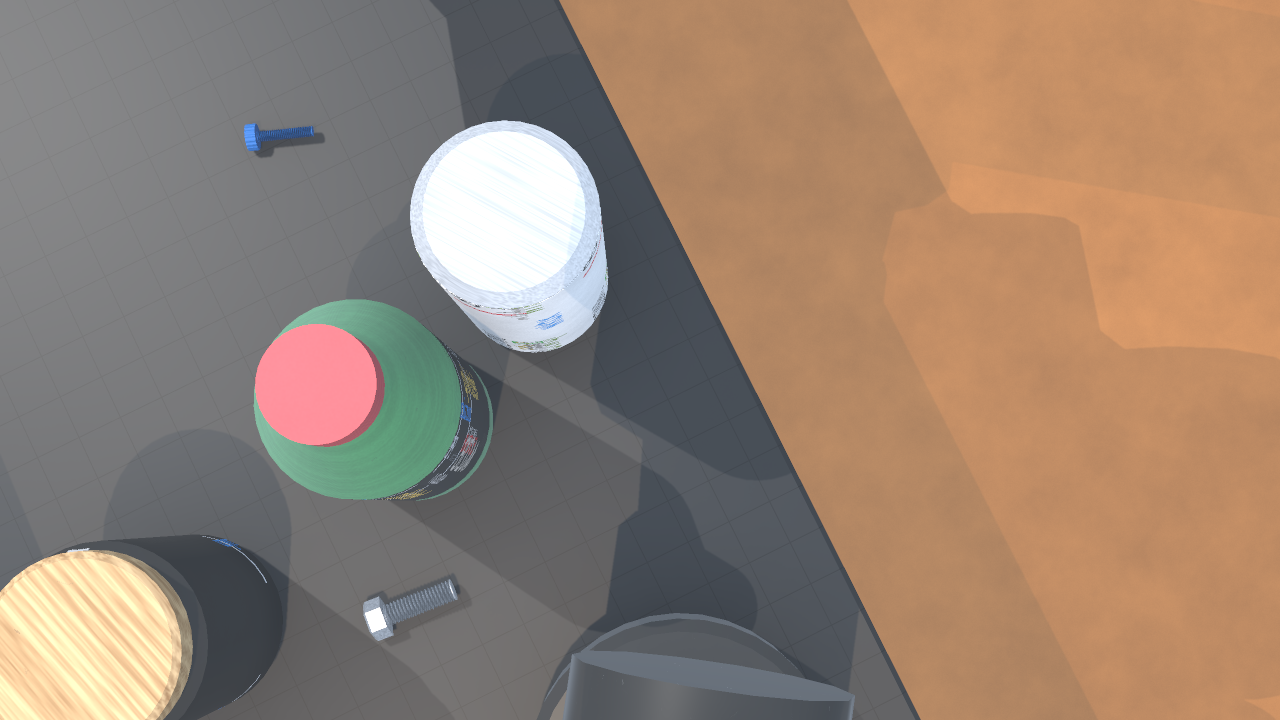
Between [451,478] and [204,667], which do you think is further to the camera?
[451,478]

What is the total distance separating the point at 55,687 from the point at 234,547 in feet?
0.377

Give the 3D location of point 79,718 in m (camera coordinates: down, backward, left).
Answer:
(0.098, -0.432, 0.154)

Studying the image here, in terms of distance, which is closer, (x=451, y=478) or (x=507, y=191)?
(x=507, y=191)

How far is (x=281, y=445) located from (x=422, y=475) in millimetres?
43

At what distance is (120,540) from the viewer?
0.465 m

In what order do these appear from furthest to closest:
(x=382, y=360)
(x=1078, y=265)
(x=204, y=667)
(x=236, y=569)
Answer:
(x=1078, y=265) → (x=236, y=569) → (x=204, y=667) → (x=382, y=360)

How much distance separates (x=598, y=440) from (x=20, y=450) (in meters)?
0.206

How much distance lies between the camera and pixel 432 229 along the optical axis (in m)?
0.433

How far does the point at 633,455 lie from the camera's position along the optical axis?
562 mm

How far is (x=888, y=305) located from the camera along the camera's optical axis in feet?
4.216

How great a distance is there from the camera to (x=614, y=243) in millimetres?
569

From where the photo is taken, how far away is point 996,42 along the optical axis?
1.305 m

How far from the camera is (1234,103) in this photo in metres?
1.301

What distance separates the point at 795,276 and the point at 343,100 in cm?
75.2

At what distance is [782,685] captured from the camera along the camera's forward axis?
0.439 m

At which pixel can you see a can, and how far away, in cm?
(513, 233), 43.3 cm

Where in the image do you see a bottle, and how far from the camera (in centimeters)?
(370, 405), 38.8 centimeters

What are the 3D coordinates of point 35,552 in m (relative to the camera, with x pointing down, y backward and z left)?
(0.068, -0.558, 0.214)
